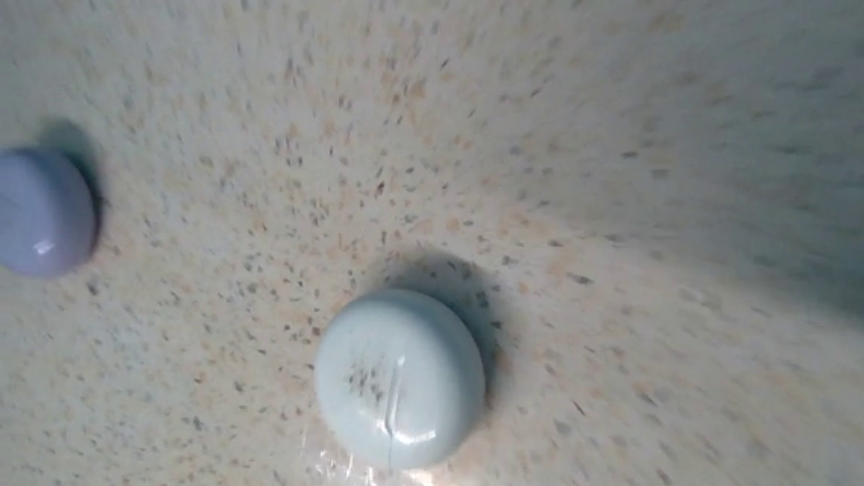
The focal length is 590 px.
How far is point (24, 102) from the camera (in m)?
0.23
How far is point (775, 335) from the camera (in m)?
0.13
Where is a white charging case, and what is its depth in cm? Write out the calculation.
Location: (400, 379)
Edges: (400, 288), (400, 468)
Size in the image = 468 − 288 = 180 px
True size ≈ 4.8 cm
Depth = focal length × true size ÷ size in the image = 590 × 4.8 ÷ 180 = 15.7 cm
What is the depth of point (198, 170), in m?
0.20
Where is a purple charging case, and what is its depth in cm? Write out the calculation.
Location: (43, 211)
Edges: (49, 147), (49, 277)
Size in the image = 277 − 147 = 130 px
True size ≈ 4.8 cm
Depth = focal length × true size ÷ size in the image = 590 × 4.8 ÷ 130 = 21.8 cm
